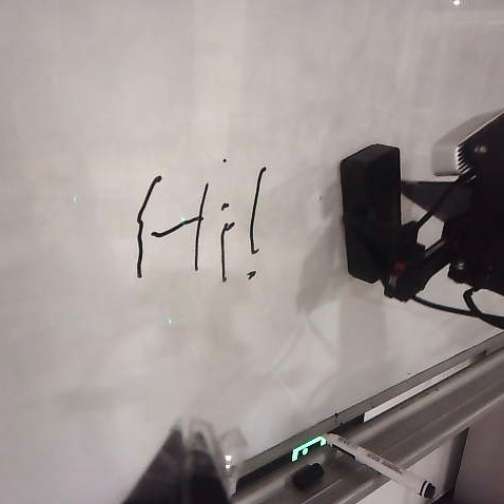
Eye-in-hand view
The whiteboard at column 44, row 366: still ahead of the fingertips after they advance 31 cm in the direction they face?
nope
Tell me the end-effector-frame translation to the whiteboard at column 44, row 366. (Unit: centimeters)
11.8 cm to the left, 14.4 cm down, 18.1 cm forward
